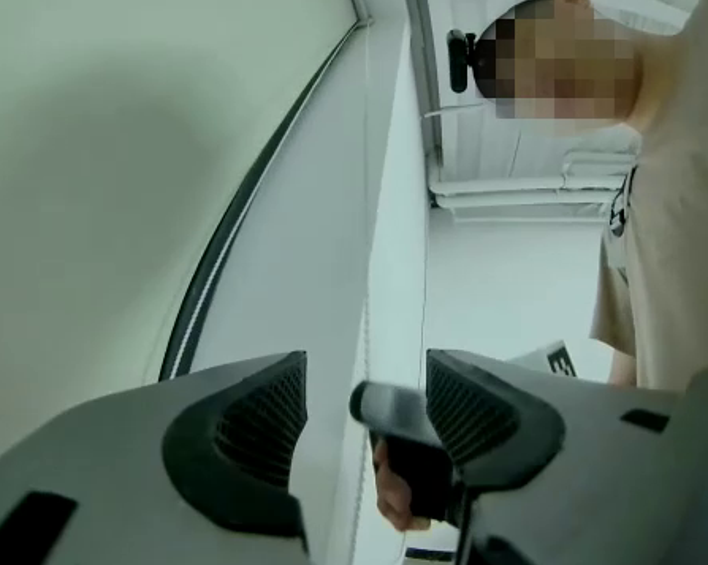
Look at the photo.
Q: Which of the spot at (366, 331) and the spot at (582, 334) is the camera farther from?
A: spot at (582, 334)
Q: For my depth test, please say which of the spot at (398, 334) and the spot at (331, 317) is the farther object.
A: spot at (398, 334)
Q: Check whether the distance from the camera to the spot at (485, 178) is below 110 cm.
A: no
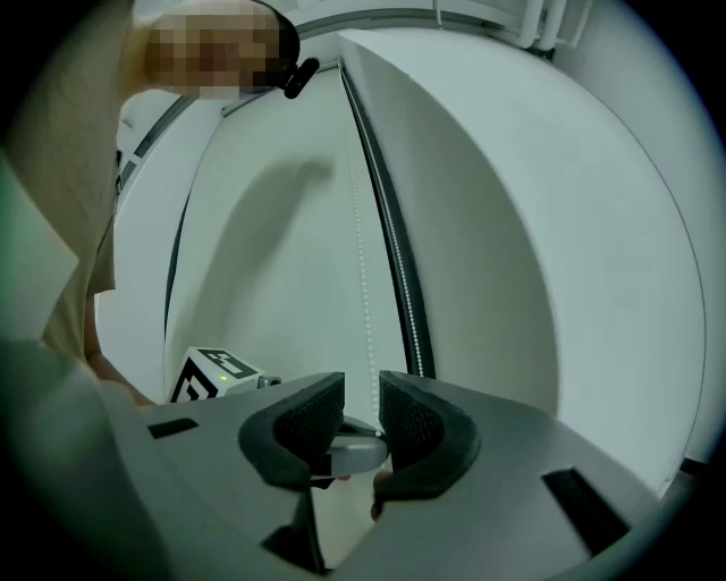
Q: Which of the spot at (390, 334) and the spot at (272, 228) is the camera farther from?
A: spot at (272, 228)
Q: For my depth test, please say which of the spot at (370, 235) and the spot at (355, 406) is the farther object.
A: spot at (370, 235)
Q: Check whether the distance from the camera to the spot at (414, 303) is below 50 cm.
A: yes
